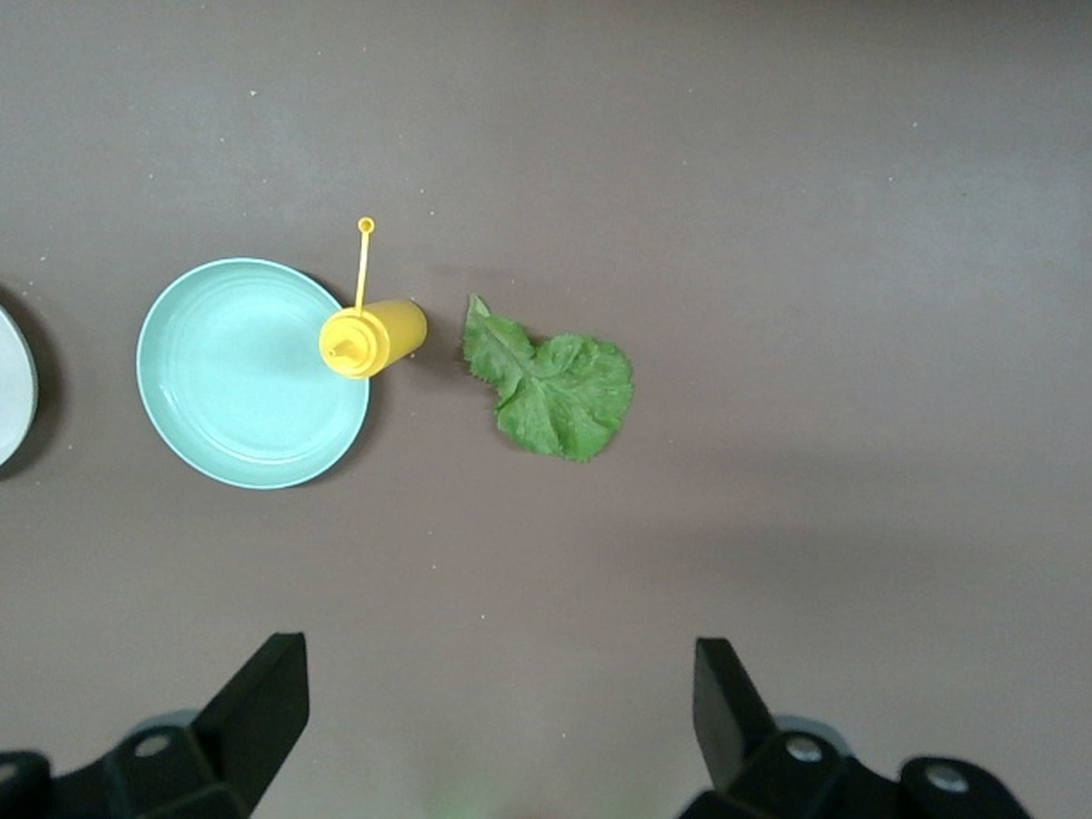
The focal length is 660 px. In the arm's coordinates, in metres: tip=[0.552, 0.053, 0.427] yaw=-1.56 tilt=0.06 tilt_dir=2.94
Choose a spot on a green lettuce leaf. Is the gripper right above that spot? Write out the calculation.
Green lettuce leaf: at (567, 388)
Going straight down, the gripper lands at: (538, 398)
Offset right in the picture: about 0.024 m
Offset up in the picture: about 0.009 m
Picture right, in the arm's axes = (cos(yaw), sin(yaw)) = (cos(-1.56), sin(-1.56)) = (0.011, -1.000)
Picture up, in the arm's axes = (-sin(yaw), cos(yaw)) = (1.000, 0.011)
Move = offset right * picture right + offset up * picture up = 0.024 * (0.011, -1.000) + 0.009 * (1.000, 0.011) = (0.009, -0.024) m
New position = tip + move = (0.552, 0.053) + (0.009, -0.024) = (0.561, 0.029) m
Length of the move = sqrt(0.009^2 + (-0.024)^2) = 0.026 m
Lined up (within 0.02 m)? 0.026 >= 0.02, so no
